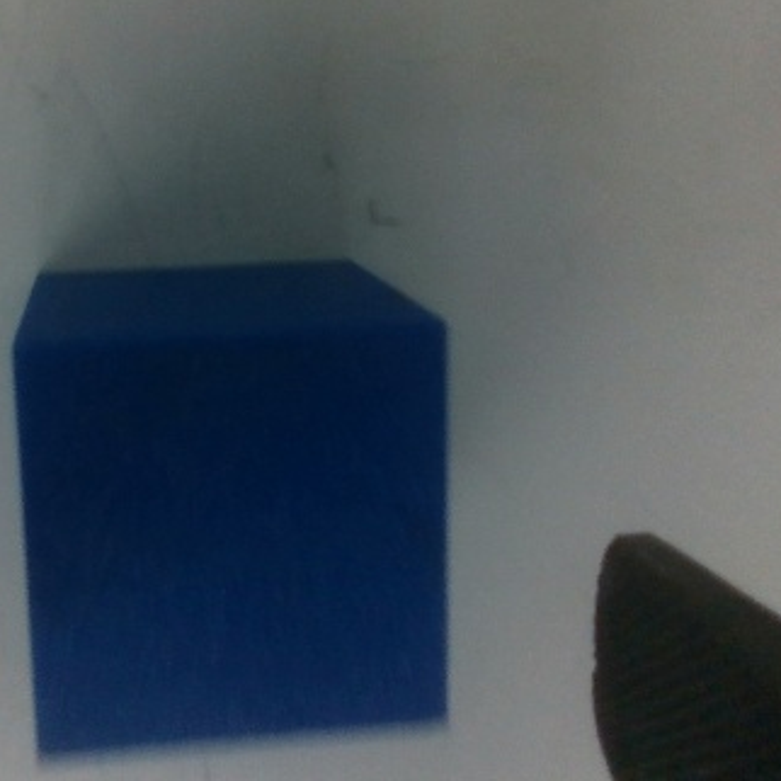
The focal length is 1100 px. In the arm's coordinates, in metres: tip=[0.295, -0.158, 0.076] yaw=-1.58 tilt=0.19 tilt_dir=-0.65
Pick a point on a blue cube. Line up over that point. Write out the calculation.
Blue cube: at (231, 503)
Where the gripper would land: (269, 607)
Error right in the picture ≈ -0.004 m
Error up in the picture ≈ 0.013 m
Picture right, in the arm's axes = (cos(yaw), sin(yaw)) = (cos(-1.58), sin(-1.58)) = (-0.009, -1.000)
Picture up, in the arm's axes = (-sin(yaw), cos(yaw)) = (1.000, -0.009)
Move = error right × picture right + error up × picture up = -0.004 × (-0.009, -1.000) + 0.013 × (1.000, -0.009) = (0.013, 0.004) m
Target = tip + move = (0.295, -0.158) + (0.013, 0.004) = (0.308, -0.154) m
Distance to move = √(0.013² + 0.004²) = 0.014 m
Lined up to begin with (within 0.02 m)? 0.014 < 0.02, so yes
